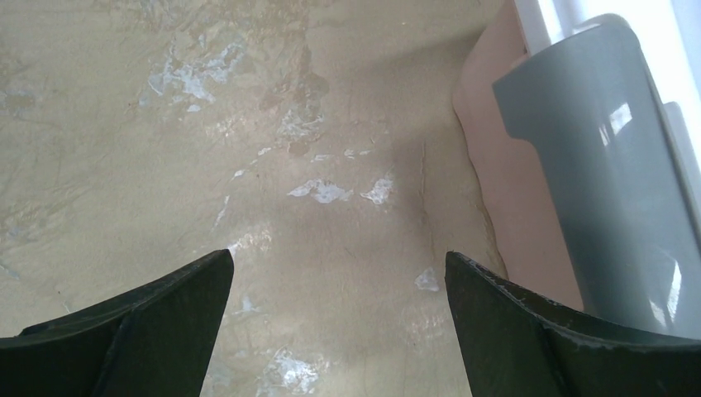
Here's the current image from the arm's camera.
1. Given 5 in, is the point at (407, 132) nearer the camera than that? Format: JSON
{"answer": false}
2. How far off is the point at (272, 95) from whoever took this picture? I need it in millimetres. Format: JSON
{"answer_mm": 241}
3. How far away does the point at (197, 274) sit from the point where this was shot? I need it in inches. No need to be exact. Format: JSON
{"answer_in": 4}
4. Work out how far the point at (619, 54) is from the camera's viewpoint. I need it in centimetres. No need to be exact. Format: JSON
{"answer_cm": 9}
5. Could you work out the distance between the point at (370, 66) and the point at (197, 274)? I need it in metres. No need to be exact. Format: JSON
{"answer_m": 0.19}
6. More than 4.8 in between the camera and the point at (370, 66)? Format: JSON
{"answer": true}
